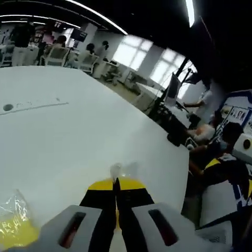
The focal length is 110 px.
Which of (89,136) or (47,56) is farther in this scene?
(47,56)

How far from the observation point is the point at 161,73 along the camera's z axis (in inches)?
167.22

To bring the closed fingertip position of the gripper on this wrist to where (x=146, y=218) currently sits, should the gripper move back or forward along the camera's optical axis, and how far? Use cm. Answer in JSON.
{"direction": "back", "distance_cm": 7.9}

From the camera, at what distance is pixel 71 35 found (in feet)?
7.210

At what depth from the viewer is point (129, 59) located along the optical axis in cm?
464.9

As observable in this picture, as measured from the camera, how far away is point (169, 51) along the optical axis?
3.812m

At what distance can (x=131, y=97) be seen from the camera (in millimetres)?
3921

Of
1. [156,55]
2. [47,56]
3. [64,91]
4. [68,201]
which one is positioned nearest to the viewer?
[68,201]

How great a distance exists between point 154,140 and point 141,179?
25.3cm

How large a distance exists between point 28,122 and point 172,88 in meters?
0.890

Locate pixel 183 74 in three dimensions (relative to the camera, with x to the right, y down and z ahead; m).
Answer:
(2.183, -1.879, 3.434)

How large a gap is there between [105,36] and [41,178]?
6960 millimetres

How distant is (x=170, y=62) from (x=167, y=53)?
456mm

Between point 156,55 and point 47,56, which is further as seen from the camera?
point 156,55

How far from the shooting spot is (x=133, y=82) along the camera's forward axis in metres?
4.806

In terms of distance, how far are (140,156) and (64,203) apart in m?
0.277

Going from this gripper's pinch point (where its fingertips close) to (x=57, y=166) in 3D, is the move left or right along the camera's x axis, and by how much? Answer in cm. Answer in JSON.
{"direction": "left", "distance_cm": 13.3}

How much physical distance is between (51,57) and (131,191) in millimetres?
2692

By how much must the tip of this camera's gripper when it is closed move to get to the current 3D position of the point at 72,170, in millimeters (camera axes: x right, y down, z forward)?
(-102, 48, 87)

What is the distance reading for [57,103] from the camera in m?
0.363

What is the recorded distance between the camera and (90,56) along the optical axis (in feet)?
7.850

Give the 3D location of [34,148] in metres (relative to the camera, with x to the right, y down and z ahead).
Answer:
(-0.209, 0.053, 0.190)

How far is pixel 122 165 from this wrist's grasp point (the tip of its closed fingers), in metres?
0.183

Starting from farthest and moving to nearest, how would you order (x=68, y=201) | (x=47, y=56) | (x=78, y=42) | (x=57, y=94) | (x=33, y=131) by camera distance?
(x=78, y=42) > (x=47, y=56) > (x=57, y=94) > (x=33, y=131) > (x=68, y=201)

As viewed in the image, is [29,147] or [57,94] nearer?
[29,147]

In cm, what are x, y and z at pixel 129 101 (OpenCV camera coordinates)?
(13.2, -77.9, 350.6)

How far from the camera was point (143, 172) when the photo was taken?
0.313m
